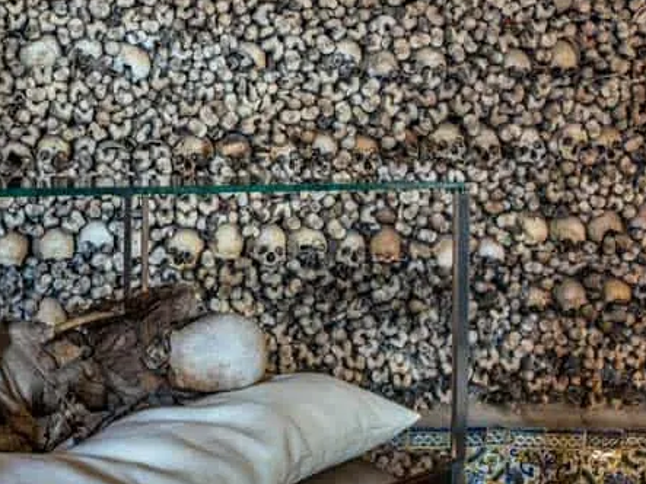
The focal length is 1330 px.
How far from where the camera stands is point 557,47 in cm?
448

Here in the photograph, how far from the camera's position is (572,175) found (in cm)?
449

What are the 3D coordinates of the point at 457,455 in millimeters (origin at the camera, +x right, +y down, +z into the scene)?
(234, 378, 2387)

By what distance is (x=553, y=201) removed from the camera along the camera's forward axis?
447 centimetres

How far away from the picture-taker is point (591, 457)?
447 centimetres

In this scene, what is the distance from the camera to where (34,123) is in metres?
4.08

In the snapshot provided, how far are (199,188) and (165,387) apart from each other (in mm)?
523

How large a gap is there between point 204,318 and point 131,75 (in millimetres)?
1895

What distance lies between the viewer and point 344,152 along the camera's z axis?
4.30 metres

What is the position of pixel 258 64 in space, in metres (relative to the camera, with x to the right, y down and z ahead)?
(-0.21, -0.56, 4.26)

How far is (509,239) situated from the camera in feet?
14.5

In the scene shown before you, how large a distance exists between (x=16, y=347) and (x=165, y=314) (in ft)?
1.11

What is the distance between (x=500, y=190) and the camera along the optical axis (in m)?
4.42

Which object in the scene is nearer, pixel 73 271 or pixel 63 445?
pixel 63 445

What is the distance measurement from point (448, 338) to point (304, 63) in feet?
3.27

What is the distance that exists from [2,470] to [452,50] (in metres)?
2.88

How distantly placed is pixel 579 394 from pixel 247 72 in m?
1.51

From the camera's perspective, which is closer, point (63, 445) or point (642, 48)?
point (63, 445)

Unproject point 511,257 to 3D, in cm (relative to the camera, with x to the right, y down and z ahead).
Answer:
(60, 5, 442)

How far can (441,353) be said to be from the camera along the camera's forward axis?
4.36 meters
